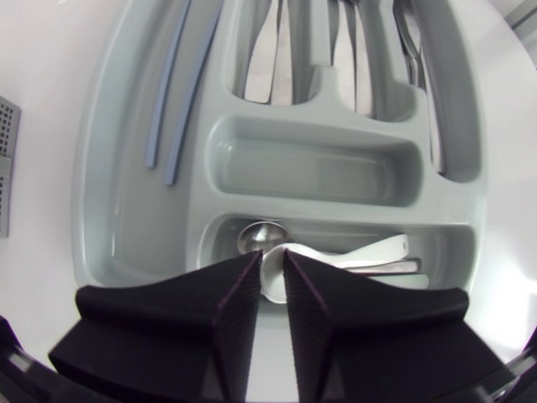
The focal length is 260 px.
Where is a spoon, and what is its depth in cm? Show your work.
Location: (264, 239)
Edges: (237, 246), (283, 227)
Apparent span = sqrt((283 - 237)^2 + (246 - 227)^2) = 50 px
True span: about 2.8 cm
Depth = focal length * true span / apparent span = 260 * 2.8 / 50 = 14.6 cm
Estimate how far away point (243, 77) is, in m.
0.178
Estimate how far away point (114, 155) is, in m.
0.152
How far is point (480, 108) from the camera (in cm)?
14.3
